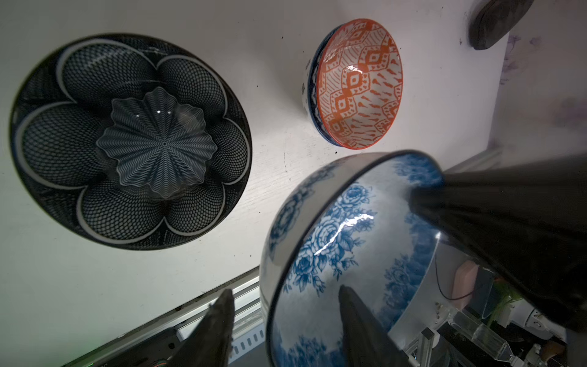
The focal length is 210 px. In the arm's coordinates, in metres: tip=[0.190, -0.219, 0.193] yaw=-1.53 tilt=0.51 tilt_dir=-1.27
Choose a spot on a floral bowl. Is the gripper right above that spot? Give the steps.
Floral bowl: at (131, 134)
Going straight down, the gripper lands at: (218, 178)
Offset right in the image ≈ -0.064 m
Offset up in the image ≈ 0.061 m
Image right, in the arm's axes = (cos(yaw), sin(yaw)) = (cos(-1.53), sin(-1.53)) = (0.041, -0.999)
Image up, in the arm's axes = (-sin(yaw), cos(yaw)) = (0.999, 0.041)
Move = offset right × image right + offset up × image up = -0.064 × (0.041, -0.999) + 0.061 × (0.999, 0.041) = (0.058, 0.066) m
Goal = tip + move = (0.190, -0.219) + (0.058, 0.066) = (0.248, -0.153) m
Distance to move = √(0.058² + 0.066²) = 0.088 m
Lined up (within 0.02 m)? 0.088 ≥ 0.02, so no
